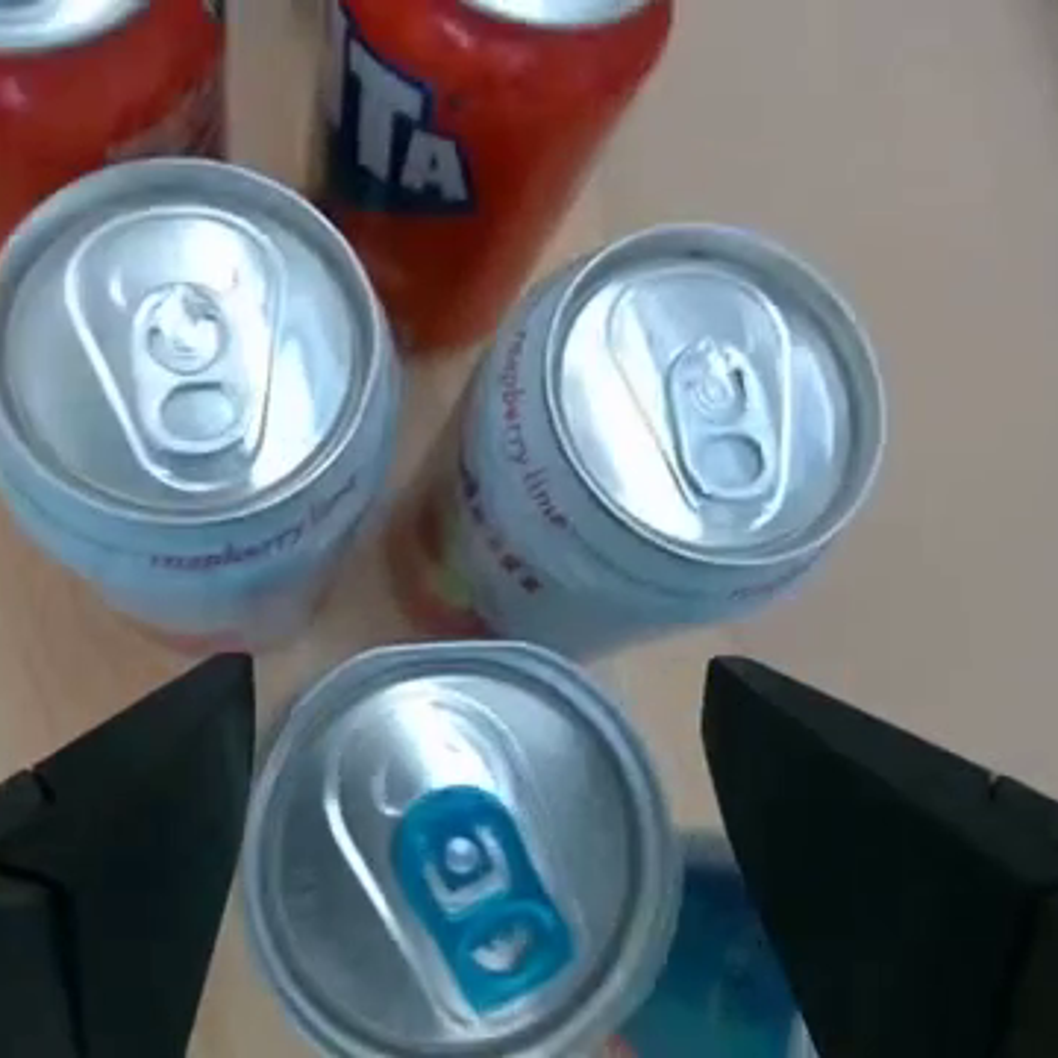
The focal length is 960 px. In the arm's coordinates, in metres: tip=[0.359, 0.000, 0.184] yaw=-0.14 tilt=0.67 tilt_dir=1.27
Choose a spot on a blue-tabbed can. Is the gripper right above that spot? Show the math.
Blue-tabbed can: pixel (456, 839)
Going straight down, the gripper lands at: (492, 694)
Gap right in the picture: about -0.006 m
Gap up in the picture: about -0.016 m
Picture right, in the arm's axes = (cos(yaw), sin(yaw)) = (cos(-0.14), sin(-0.14)) = (0.990, -0.140)
Picture up, in the arm's axes = (-sin(yaw), cos(yaw)) = (0.140, 0.990)
Move = gap right * picture right + gap up * picture up = -0.006 * (0.990, -0.140) + (-0.016) * (0.140, 0.990) = (-0.008, -0.015) m
Target = tip + move = (0.359, 0.000) + (-0.008, -0.015) = (0.351, -0.015) m
Length of the move = sqrt((-0.008)^2 + (-0.015)^2) = 0.017 m
Lined up (within 0.02 m)? 0.017 < 0.02, so yes
